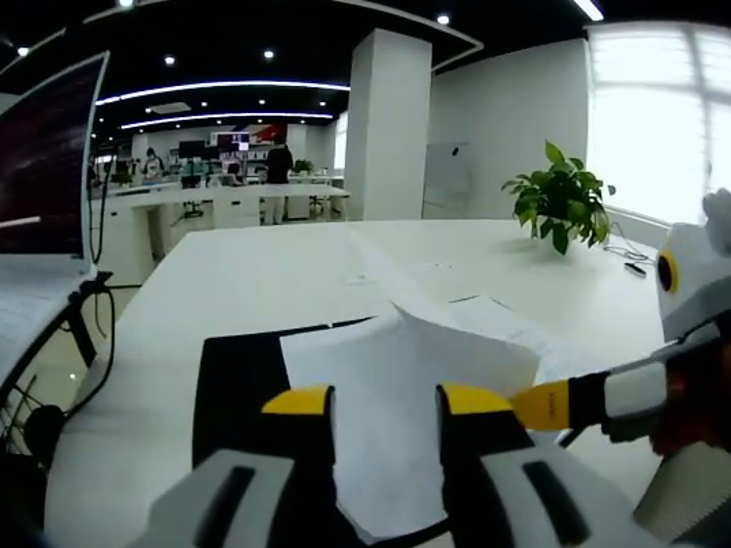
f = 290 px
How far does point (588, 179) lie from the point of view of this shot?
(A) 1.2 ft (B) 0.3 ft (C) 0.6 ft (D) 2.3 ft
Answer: (D) 2.3 ft
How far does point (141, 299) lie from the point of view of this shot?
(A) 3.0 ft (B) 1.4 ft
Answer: (B) 1.4 ft
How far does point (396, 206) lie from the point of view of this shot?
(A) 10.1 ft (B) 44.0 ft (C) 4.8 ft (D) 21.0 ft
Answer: (A) 10.1 ft
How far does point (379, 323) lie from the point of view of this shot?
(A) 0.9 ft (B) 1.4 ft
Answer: (B) 1.4 ft
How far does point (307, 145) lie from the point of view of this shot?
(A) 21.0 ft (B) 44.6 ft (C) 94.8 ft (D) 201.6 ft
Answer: (A) 21.0 ft
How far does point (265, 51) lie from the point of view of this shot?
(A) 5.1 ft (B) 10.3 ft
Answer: (B) 10.3 ft
